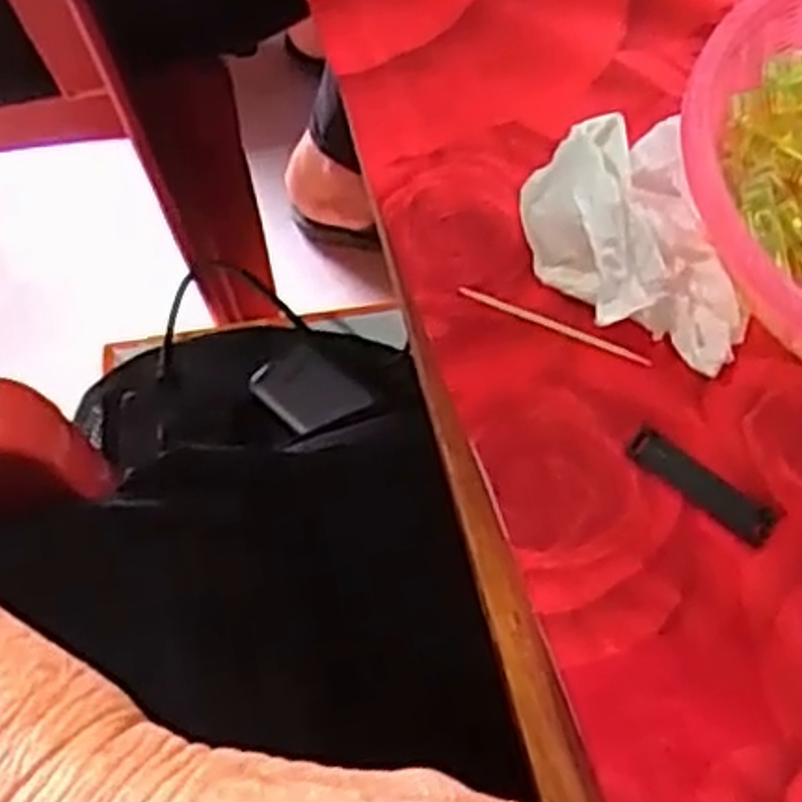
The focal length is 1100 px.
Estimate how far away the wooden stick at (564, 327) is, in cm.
34.2
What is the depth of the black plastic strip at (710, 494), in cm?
32.0
